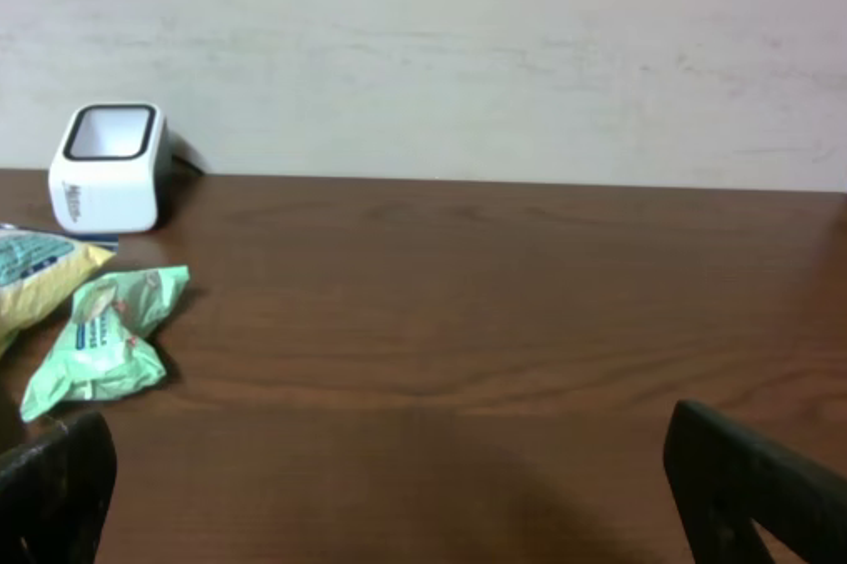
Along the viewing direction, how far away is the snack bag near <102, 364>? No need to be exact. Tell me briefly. Around 30 cm.
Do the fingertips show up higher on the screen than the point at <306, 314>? No.
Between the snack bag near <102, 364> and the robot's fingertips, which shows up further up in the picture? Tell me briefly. The snack bag near <102, 364> is further up in the picture.
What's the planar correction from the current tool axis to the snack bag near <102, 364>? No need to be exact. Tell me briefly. Shift 16 cm left and 11 cm down.
